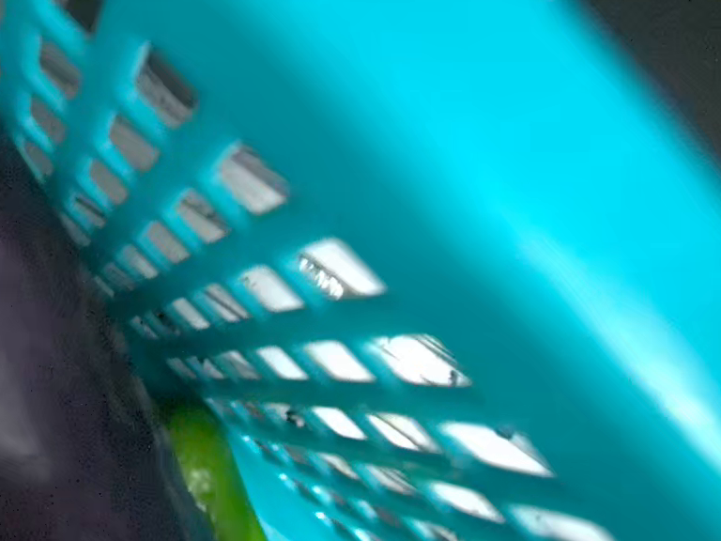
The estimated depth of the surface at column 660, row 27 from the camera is 6.6 centimetres.
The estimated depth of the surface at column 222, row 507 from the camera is 11.9 centimetres.
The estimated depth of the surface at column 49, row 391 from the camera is 6.3 centimetres.
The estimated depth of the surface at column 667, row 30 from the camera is 6.6 centimetres.
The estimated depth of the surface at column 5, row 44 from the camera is 6.2 centimetres.
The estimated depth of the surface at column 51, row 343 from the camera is 6.4 centimetres.
